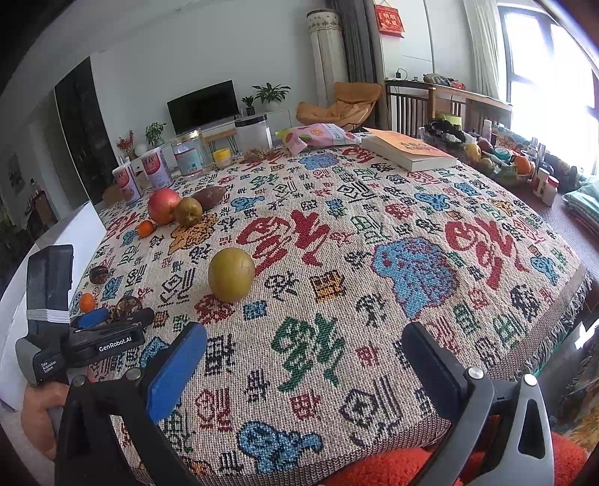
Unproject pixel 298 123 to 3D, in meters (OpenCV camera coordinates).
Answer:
(-0.052, -1.700, 2.573)

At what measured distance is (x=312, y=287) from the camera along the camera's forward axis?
0.746ft

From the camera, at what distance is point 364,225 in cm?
29.1

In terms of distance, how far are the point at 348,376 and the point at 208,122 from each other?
10.149 feet

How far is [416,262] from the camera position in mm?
229

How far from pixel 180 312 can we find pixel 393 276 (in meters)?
0.230

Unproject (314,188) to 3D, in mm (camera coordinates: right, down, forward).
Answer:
(19, -119, 388)

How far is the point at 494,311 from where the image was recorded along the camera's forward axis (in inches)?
6.45

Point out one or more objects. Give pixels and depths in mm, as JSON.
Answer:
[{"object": "book", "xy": [408, 151], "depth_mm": 393}, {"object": "snack bag", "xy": [322, 135], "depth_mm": 526}]

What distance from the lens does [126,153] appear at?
2239 millimetres

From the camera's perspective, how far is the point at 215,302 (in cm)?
22.8

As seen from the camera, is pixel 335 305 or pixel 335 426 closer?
pixel 335 426

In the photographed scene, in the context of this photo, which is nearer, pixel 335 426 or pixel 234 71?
pixel 335 426

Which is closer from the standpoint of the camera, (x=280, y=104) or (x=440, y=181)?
(x=440, y=181)

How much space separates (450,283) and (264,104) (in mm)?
3010

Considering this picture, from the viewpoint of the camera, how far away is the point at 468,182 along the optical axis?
0.351 m

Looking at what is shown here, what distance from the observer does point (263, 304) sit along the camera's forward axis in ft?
0.724

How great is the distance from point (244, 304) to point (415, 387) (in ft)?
0.572
